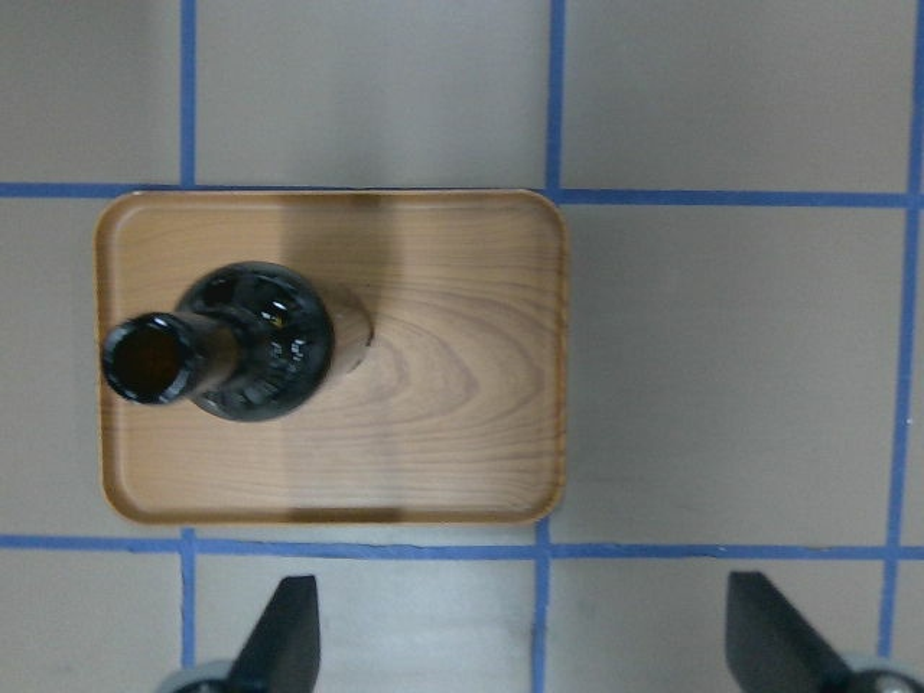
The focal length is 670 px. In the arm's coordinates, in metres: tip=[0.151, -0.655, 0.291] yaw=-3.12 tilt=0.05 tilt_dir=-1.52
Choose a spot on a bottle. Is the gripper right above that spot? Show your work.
Bottle: pixel (254, 338)
Spot straight below the gripper: (485, 411)
Gap right in the image ~ -0.094 m
Gap up in the image ~ 0.058 m
Image right, in the arm's axes = (cos(yaw), sin(yaw)) = (cos(-3.12), sin(-3.12)) = (-1.000, -0.022)
Image up, in the arm's axes = (-sin(yaw), cos(yaw)) = (0.022, -1.000)
Move = gap right * image right + gap up * image up = -0.094 * (-1.000, -0.022) + 0.058 * (0.022, -1.000) = (0.095, -0.056) m
Goal = tip + move = (0.151, -0.655) + (0.095, -0.056) = (0.246, -0.711) m
Distance to move = sqrt(0.095**2 + (-0.056)**2) = 0.110 m
Lined up (within 0.02 m)? 0.110 >= 0.02, so no
